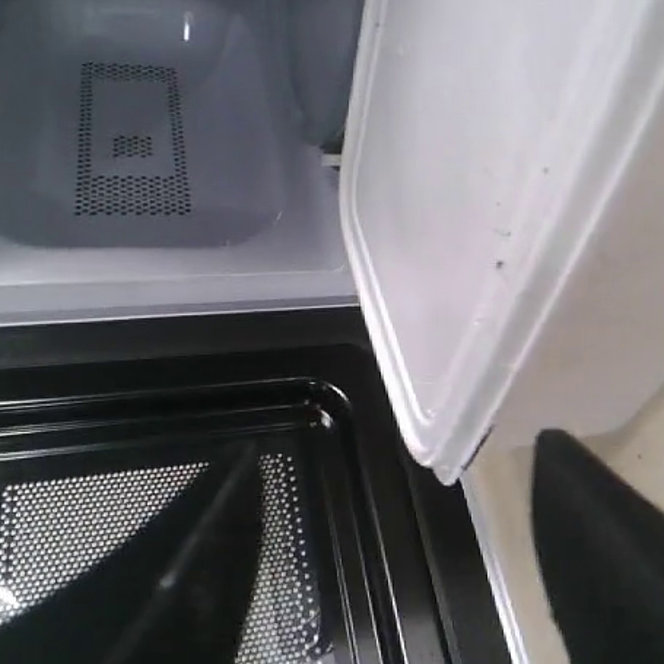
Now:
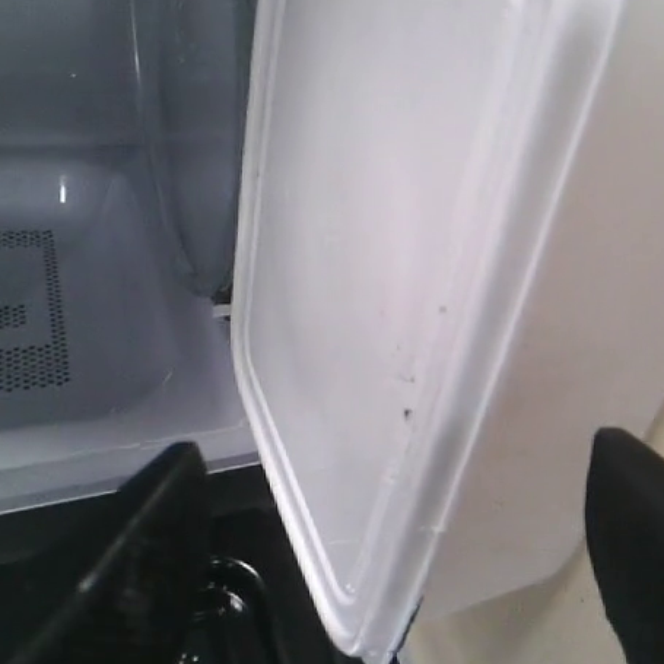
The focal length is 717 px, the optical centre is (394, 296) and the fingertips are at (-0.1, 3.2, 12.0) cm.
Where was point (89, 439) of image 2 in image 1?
[208, 265]
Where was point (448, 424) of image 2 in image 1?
[536, 277]
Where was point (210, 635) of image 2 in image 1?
[302, 442]
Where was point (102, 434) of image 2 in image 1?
[218, 262]
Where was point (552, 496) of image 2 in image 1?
[625, 358]
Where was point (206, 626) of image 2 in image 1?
[298, 435]
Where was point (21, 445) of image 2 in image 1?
[149, 263]
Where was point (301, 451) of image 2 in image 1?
[396, 294]
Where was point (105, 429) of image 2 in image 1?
[221, 259]
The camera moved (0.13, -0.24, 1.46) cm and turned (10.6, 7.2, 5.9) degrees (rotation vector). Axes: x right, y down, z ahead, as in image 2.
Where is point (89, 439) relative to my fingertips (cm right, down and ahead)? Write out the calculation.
Match in image 1: (208, 265)
Lens distortion: small, but the point shifts too little to triangulate reliably
Depth ~ 26.8 cm
Right of the camera = (x - centre x) * depth / focal length = (89 - 394) * 26.8 / 717 = -11.4 cm
Down from the camera = (y - centre y) * depth / focal length = (439 - 296) * 26.8 / 717 = 5.3 cm
From the fingertips = (right, down, depth) - fingertips = (-11.4, 5.3, 26.8) - (-0.1, 3.2, 12.0) = (-11.3, 2.1, 14.8) cm
Would closing now pinch that exact spot? no
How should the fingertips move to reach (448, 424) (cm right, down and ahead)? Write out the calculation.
Match in image 1: (536, 277)
Lens distortion: small
With the camera's turn undone = (536, 277) rotated by (-10.6, -7.2, -5.9) degrees = (449, 400)
Shift in y = 400 - 424 = -24 px
Pixels from centre = 400 - 296 = 104 px
Depth = (focal length * move down - pixels from centre * move ahead) / shift = (717 * (-0.24) - 104 * 1.46) / (-24) = (-172.08 - 151.84) / (-24) = -323.92 / (-24) = 13.5 cm
Right of the camera = (x - centre x) * depth / focal length = (448 - 394) * 13.5 / 717 = 1.0 cm
Down from the camera = (y - centre y) * depth / focal length = (424 - 296) * 13.5 / 717 = 2.4 cm
From the fingertips = (right, down, depth) - fingertips = (1.0, 2.4, 13.5) - (-0.1, 3.2, 12.0) = (1.1, -0.8, 1.5) cm
Would closing now pinch that exact spot? no
